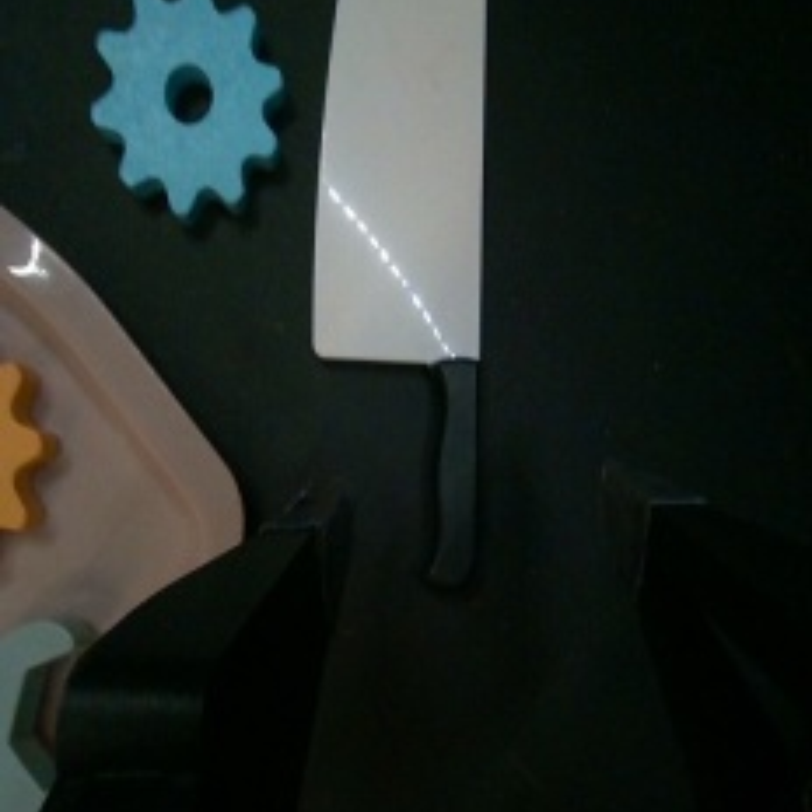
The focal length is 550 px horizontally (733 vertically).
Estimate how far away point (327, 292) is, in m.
0.189
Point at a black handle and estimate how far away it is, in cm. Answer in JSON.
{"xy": [449, 477], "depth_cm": 18.5}
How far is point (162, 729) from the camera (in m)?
0.070
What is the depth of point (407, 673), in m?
0.187
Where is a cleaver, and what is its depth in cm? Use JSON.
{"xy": [397, 180], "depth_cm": 19.5}
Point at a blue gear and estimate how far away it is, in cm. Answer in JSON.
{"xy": [197, 92], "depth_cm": 18.8}
